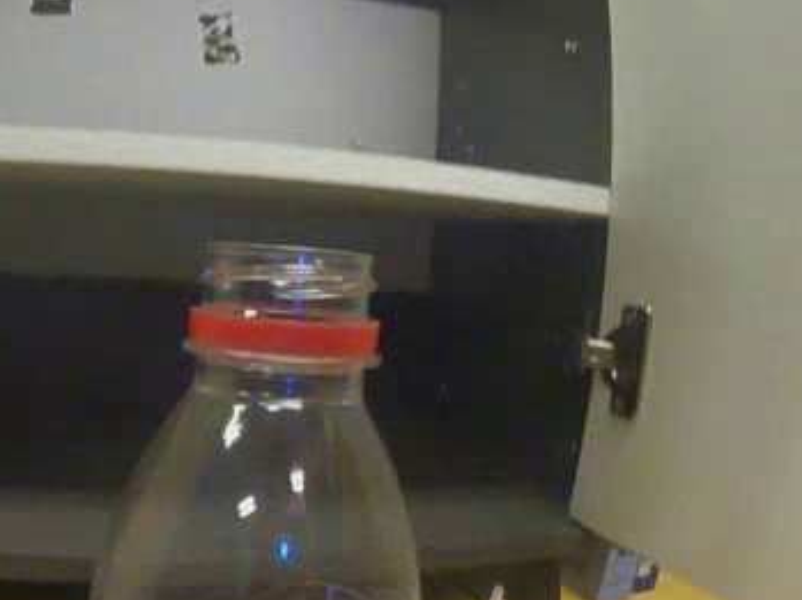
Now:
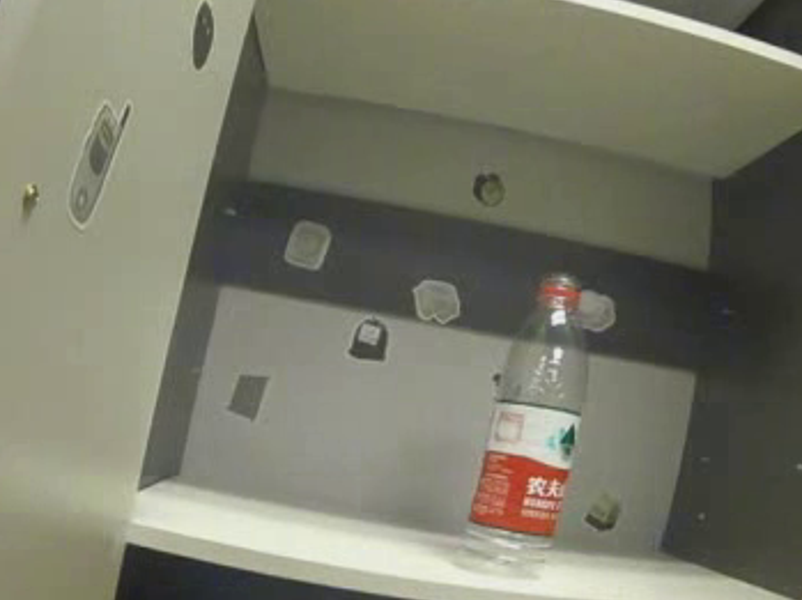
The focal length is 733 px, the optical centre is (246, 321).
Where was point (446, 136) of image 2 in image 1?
out of view
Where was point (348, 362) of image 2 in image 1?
[30, 20]
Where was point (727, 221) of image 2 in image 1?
out of view
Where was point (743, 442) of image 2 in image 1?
[501, 60]
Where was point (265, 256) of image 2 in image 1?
out of view
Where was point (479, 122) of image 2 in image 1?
out of view
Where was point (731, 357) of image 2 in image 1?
out of view
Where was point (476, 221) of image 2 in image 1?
out of view
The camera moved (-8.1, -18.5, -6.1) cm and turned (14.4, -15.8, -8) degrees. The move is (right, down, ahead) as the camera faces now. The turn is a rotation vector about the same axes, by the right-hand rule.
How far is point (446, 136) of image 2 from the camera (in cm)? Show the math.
Same point in image 1: out of view, so can't triangulate
Estimated depth ≈ 70.6 cm
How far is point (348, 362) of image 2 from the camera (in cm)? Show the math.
Same point in image 1: (30, 20)
Lens distortion: too large to triangulate
Estimated depth ≈ 69.1 cm
